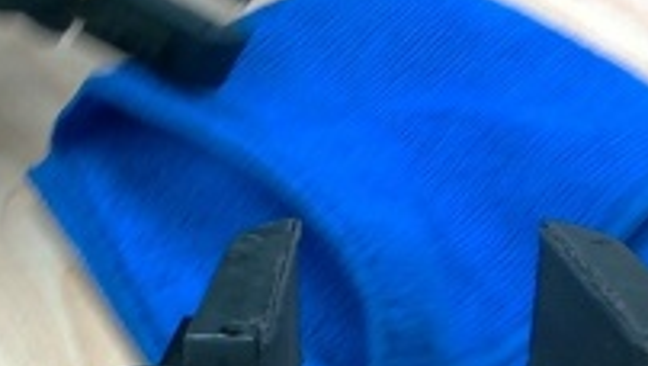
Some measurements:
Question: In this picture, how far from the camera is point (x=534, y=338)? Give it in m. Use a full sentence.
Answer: Point (x=534, y=338) has a depth from the camera of 0.098 metres.

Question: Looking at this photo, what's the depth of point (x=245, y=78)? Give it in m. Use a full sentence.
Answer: Point (x=245, y=78) sits 0.216 metres from the camera.

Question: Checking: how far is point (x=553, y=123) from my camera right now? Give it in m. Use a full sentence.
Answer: Along the camera's viewing axis, point (x=553, y=123) is 0.183 metres out.

